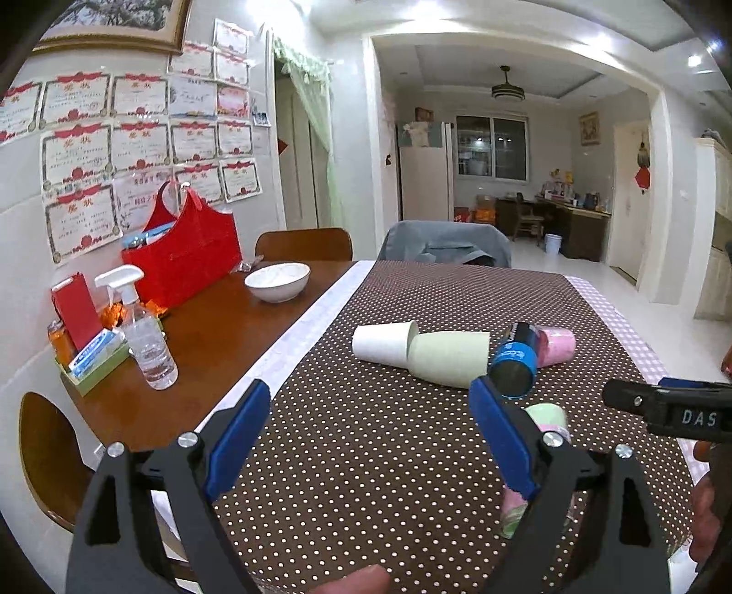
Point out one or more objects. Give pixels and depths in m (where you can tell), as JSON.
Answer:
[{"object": "red bag", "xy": [183, 256], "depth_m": 0.685}, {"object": "spray bottle", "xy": [144, 338], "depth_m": 0.344}, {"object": "white bowl", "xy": [277, 282]}]

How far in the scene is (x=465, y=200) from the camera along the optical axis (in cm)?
452.7

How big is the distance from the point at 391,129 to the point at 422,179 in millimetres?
865

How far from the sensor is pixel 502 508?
19.5 cm

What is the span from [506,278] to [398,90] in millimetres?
4016

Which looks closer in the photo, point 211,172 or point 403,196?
point 211,172

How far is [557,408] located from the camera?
8.88 inches

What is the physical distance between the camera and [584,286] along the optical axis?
627 mm

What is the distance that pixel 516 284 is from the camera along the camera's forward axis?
66.3 cm

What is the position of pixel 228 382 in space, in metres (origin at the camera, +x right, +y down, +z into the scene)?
(-0.217, 0.118, 0.391)

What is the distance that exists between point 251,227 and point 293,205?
1103 mm

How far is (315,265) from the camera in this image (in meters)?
0.875

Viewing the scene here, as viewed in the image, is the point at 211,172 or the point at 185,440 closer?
the point at 185,440

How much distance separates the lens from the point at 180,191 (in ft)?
2.701

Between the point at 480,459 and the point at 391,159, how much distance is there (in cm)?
321.0

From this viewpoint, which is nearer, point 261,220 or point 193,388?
point 193,388

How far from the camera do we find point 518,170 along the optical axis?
402.1 centimetres

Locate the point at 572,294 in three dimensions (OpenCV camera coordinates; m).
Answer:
(0.529, -0.031, 0.591)
